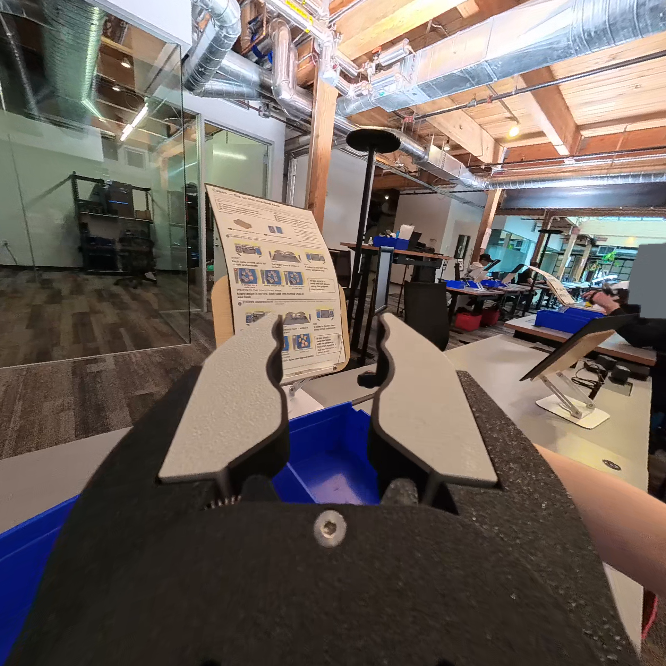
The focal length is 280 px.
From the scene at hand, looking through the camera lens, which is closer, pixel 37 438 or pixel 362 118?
pixel 37 438

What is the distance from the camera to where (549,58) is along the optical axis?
6.516 ft

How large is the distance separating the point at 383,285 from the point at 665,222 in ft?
22.50

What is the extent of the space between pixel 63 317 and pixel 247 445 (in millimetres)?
4298

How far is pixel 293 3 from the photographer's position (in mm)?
2179

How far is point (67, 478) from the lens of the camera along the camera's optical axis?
45.9cm

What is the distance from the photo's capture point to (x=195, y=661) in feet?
0.12

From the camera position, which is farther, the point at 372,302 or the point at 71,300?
the point at 71,300

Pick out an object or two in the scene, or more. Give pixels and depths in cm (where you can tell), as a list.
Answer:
- tablet stand [569,360]
- blue bin [324,464]: 56.5 cm
- grey table [504,375]: 126.2 cm

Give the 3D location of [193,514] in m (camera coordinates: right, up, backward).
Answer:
(-0.027, -0.035, -0.054)

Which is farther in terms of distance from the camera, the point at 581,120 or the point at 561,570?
the point at 581,120

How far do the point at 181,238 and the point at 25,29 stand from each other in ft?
8.31

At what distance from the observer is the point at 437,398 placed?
82 millimetres

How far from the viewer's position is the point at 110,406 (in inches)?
69.25

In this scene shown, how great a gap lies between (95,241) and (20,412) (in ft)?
15.15

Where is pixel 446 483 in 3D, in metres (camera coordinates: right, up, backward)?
(0.025, -0.033, -0.061)

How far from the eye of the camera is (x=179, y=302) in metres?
3.87

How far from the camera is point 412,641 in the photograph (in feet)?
0.12
